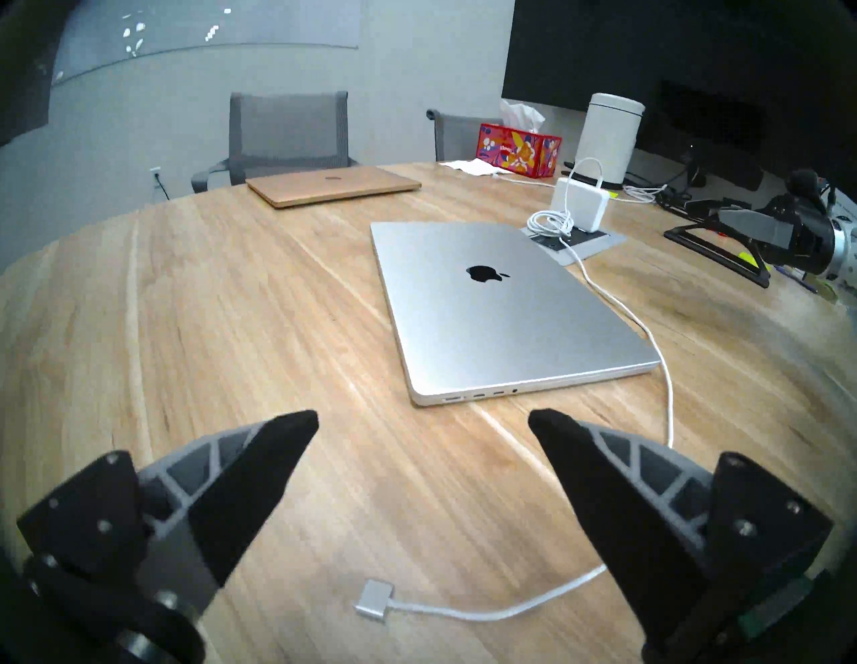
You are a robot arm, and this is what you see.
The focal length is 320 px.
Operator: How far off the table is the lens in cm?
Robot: 18.0 cm
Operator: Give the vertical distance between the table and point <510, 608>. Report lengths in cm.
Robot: 0.0 cm
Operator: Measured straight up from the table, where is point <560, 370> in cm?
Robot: 1.6 cm
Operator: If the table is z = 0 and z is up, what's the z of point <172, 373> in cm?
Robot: 0.0 cm
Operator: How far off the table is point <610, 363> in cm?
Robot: 1.7 cm
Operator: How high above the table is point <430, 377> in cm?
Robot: 1.7 cm
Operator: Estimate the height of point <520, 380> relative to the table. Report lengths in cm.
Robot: 1.6 cm
